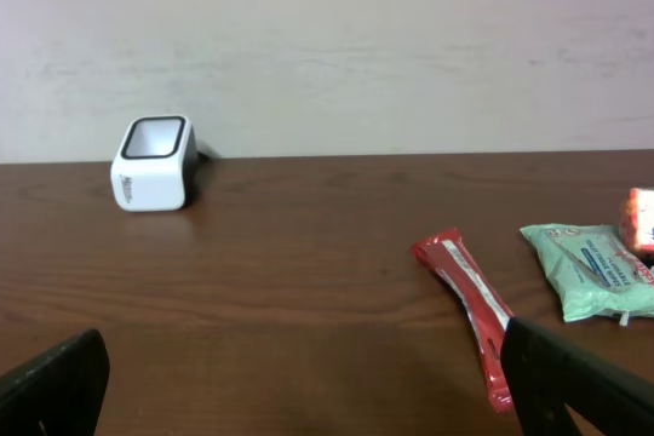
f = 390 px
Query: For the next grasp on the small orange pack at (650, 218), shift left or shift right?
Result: Right
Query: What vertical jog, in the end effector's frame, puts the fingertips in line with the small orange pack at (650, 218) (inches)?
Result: Down 2.6 inches
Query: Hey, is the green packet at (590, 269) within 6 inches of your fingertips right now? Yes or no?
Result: No
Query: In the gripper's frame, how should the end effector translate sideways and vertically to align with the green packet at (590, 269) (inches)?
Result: Right 9.9 inches, then down 4.3 inches
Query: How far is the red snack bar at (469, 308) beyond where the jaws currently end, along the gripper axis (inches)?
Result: Approx. 6.9 inches
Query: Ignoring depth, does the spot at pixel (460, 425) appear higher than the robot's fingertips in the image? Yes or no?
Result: No
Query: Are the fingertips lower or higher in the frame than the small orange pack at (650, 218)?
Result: Lower
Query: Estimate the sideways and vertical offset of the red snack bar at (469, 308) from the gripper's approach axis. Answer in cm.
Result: Right 13.3 centimetres, then down 11.9 centimetres
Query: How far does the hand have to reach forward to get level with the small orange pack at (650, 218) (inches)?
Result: Approx. 9.0 inches
